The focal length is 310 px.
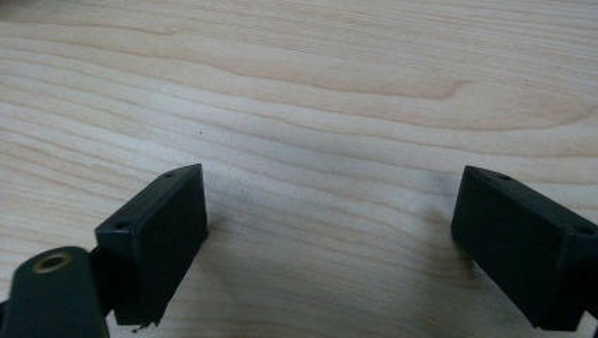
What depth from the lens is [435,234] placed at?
0.099 m

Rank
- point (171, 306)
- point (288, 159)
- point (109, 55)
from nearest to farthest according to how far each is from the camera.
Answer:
1. point (171, 306)
2. point (288, 159)
3. point (109, 55)

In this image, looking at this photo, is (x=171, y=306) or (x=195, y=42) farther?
(x=195, y=42)

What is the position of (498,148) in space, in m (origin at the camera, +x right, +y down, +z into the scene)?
(0.075, -0.008, 0.114)

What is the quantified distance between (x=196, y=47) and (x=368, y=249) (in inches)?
4.54

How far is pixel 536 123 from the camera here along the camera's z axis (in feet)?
0.391

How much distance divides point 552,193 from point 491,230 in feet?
0.170

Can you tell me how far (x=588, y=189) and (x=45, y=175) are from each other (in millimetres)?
193

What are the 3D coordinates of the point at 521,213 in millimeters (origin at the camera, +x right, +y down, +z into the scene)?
(48, 10, 66)

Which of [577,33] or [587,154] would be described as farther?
[577,33]

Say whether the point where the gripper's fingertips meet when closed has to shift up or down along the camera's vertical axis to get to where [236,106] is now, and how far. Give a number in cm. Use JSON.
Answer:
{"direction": "up", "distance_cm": 3.2}

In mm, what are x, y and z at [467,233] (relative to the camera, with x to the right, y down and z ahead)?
(47, 18, 84)

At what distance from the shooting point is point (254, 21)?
0.148 meters

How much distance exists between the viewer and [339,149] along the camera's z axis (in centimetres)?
11.4

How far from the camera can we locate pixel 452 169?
11.0 centimetres

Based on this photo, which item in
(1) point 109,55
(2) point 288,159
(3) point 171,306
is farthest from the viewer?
(1) point 109,55

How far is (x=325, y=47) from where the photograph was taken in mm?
140

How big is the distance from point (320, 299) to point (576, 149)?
0.110m

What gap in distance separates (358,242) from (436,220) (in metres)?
0.027

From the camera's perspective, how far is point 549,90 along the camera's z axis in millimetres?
127

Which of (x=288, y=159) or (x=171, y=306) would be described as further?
(x=288, y=159)

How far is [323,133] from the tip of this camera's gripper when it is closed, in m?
0.021

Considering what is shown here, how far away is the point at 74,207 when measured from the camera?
10.5 cm

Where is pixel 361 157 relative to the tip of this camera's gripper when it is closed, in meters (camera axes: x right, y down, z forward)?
(0.014, -0.011, 0.000)

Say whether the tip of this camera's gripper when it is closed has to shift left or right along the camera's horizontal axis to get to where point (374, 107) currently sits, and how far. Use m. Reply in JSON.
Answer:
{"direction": "right", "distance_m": 0.022}

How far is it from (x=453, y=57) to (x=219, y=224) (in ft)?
0.402

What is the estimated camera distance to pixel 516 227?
0.220 feet
